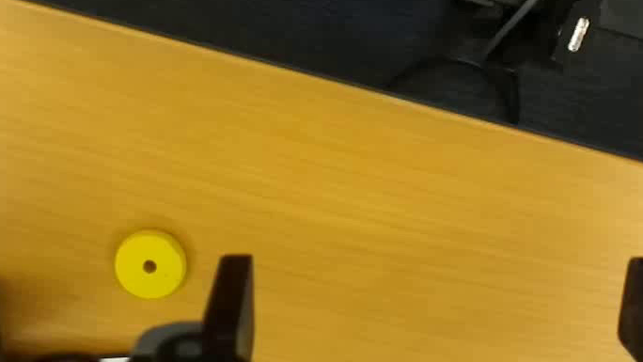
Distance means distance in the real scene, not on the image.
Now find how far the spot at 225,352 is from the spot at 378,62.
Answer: 118.2 centimeters
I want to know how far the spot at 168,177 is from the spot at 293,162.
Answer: 6.6 centimeters
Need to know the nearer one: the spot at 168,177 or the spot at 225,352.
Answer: the spot at 225,352
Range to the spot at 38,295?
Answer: 37.2 centimeters
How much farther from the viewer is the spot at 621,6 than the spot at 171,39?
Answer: 5.9 centimeters
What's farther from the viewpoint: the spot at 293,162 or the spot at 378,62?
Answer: the spot at 378,62
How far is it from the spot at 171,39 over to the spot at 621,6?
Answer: 25.7 centimeters
